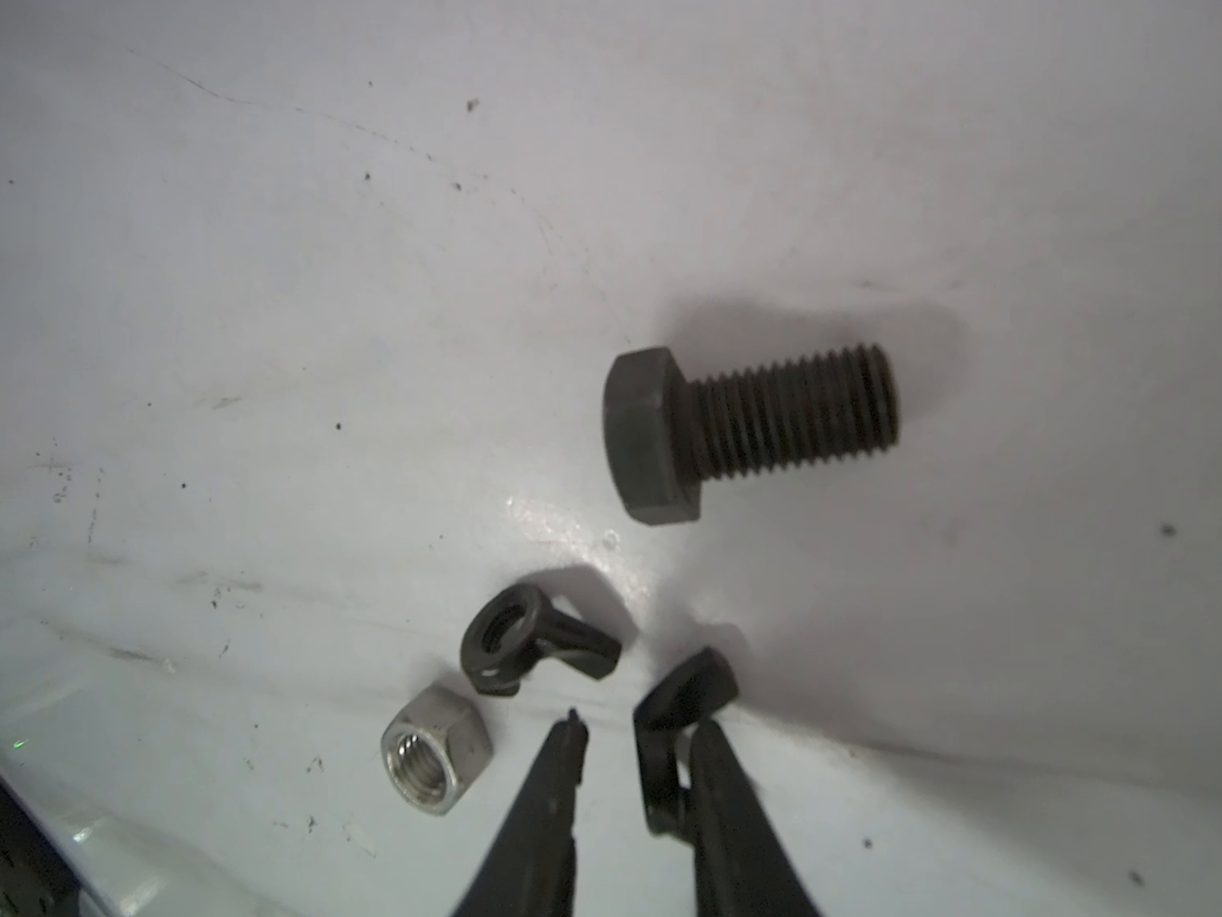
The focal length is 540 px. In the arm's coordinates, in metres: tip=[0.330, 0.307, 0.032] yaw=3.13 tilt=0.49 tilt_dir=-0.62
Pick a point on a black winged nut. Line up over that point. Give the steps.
Black winged nut: pixel (689, 684)
Spot straight below the gripper: (644, 719)
Gap right in the picture ~ 0.008 m
Gap up in the picture ~ 0.007 m
Picture right, in the arm's axes = (cos(yaw), sin(yaw)) = (cos(3.13), sin(3.13)) = (-1.000, 0.012)
Picture up, in the arm's axes = (-sin(yaw), cos(yaw)) = (-0.012, -1.000)
Move = gap right * picture right + gap up * picture up = 0.008 * (-1.000, 0.012) + 0.007 * (-0.012, -1.000) = (-0.008, -0.007) m
Goal = tip + move = (0.330, 0.307) + (-0.008, -0.007) = (0.322, 0.300) m
Distance to move = sqrt((-0.008)**2 + (-0.007)**2) = 0.011 m
Already lined up (within 0.02 m)? 0.011 < 0.02, so yes
